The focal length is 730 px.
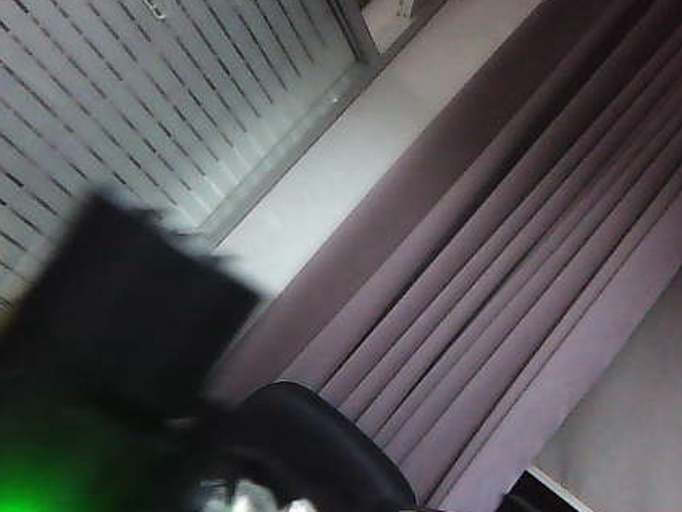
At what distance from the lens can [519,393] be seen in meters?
1.330

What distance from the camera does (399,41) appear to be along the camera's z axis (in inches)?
70.22

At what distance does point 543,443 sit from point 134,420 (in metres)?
1.274

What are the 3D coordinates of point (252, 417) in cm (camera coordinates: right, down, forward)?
(-18.1, 33.1, 150.2)

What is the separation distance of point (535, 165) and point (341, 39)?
1.894 ft

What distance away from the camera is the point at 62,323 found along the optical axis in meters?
0.179

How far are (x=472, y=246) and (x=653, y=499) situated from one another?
550mm

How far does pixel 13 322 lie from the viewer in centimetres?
18.9

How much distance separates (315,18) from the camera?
5.602 feet

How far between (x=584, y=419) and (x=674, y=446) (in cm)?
14.2

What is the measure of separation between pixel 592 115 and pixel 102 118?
99.7 cm

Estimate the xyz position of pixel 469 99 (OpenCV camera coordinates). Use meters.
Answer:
(0.286, -0.351, 1.653)

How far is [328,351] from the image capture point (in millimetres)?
1516

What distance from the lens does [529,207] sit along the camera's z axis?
1.489m

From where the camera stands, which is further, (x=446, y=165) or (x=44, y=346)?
(x=446, y=165)

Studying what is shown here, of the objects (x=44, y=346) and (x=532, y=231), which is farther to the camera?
(x=532, y=231)

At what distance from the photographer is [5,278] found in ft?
4.798

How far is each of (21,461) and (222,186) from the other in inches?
61.33

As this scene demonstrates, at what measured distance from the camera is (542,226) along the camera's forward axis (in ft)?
4.782

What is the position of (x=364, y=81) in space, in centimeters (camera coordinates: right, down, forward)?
(5.6, -42.3, 177.0)

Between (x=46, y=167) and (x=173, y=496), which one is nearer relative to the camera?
(x=173, y=496)
